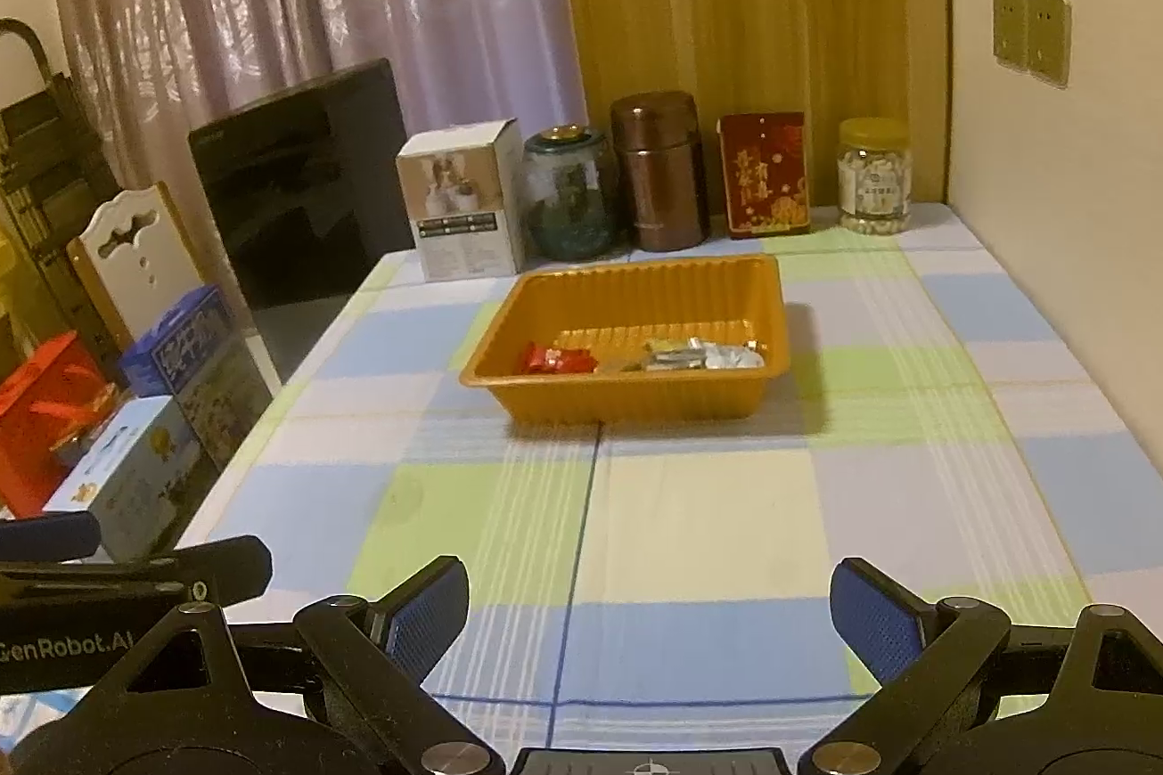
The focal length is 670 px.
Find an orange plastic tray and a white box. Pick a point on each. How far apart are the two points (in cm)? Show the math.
Orange plastic tray: pixel (609, 311), depth ≈ 70.0 cm
White box: pixel (455, 175), depth ≈ 76.3 cm
Offset in the image plane ≈ 26.9 cm
Depth offset = 76.3 - 70.0 = 6.3 cm
Distance = sqrt(offset in the image plane^2 + depth offset^2) = sqrt(26.9^2 + 6.3^2) = 27.6 cm
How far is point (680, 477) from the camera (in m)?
0.513
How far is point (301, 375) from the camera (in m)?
0.708
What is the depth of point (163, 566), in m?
0.130
